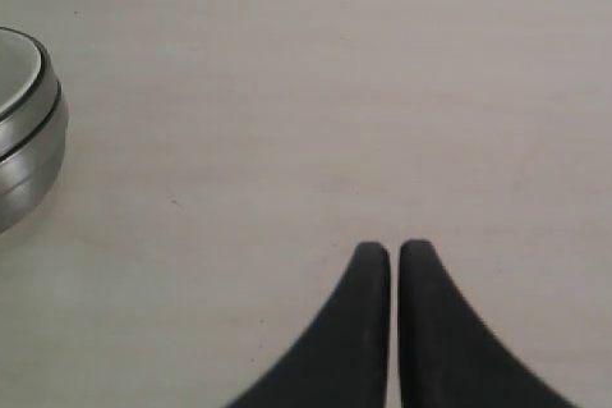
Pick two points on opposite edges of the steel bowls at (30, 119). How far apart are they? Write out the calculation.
Real size ≈ 9.5 cm
Opposite edges: (30, 36), (30, 211)
Apparent size = 211 − 36 = 175 px
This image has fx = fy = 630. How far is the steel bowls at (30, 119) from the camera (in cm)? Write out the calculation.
Depth = focal length × real size / apparent size = 630 × 9.5 / 175 = 34.2 cm
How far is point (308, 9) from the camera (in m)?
0.58
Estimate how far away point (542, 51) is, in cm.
53.4
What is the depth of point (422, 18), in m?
0.57
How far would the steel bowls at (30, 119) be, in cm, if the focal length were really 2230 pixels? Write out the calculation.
Depth = focal length × real size / apparent size = 2230 × 9.5 / 175 = 121.1 cm
